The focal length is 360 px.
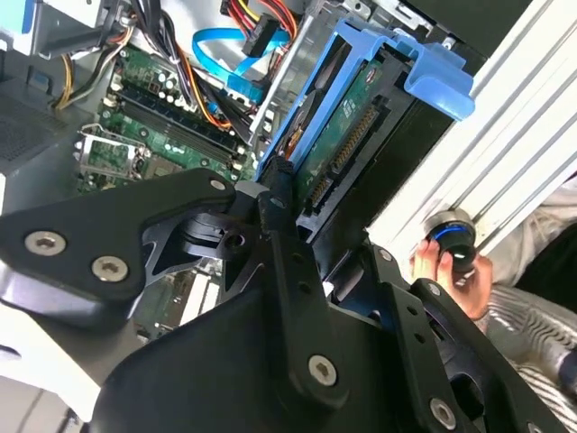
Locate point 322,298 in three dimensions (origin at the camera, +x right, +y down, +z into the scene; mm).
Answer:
(8, 19, 81)

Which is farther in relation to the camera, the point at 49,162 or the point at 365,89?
the point at 49,162

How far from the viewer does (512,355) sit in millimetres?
734

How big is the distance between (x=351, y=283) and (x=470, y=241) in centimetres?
38.5

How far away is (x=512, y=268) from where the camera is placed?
752mm

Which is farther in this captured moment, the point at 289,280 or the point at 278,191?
the point at 278,191

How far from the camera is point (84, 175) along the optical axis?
439 mm

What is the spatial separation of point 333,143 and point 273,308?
0.068m

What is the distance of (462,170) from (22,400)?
1.554 meters

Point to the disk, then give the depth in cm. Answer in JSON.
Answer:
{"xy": [352, 135], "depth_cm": 11.7}

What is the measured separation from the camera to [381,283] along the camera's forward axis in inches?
4.19

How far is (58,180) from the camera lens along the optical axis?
1.276 feet

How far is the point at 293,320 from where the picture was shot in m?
0.070

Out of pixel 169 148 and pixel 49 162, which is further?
pixel 169 148

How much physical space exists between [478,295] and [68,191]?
550 mm

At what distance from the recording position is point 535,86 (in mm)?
388

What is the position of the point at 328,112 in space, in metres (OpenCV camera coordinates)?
(0.016, -0.039, 0.136)

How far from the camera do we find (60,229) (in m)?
0.069
